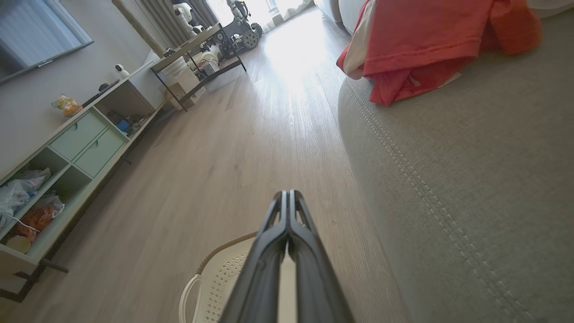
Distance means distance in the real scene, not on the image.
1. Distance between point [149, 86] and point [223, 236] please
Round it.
1.96 m
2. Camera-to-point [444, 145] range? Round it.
0.22 m
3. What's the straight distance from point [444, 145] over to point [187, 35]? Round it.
3.83 m
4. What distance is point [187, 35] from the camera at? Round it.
3.21 m
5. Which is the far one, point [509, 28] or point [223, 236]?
point [223, 236]
